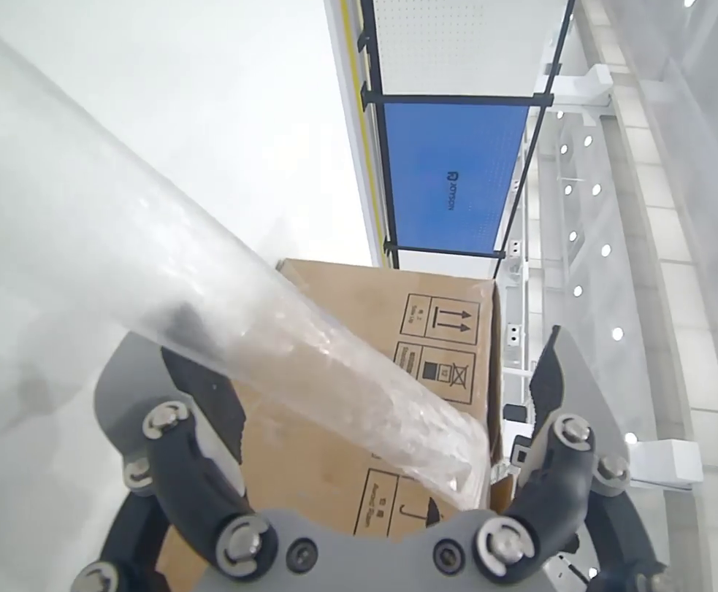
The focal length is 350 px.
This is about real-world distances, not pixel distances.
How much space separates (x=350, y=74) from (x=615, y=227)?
33.944 ft

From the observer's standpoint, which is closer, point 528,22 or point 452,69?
point 528,22

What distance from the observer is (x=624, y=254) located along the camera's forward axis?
8871mm

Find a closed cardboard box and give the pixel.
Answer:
(426, 334)

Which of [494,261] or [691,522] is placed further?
[691,522]

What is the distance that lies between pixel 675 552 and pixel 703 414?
2.761m

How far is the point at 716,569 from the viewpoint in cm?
478.5

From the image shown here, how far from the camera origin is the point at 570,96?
1033.4 centimetres

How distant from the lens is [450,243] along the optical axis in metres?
3.265

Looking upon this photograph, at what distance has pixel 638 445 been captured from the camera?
6167mm

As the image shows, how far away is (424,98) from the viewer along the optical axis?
224.0cm

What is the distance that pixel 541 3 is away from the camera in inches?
65.06

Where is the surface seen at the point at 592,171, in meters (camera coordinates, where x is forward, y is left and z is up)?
(10.932, -7.560, 4.083)

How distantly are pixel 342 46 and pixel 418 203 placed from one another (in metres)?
1.379

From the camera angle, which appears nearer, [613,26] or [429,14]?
[429,14]

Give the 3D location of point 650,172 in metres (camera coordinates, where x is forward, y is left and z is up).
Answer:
(8.872, -7.881, 3.374)

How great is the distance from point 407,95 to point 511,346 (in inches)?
329.78

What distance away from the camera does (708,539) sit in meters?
5.019
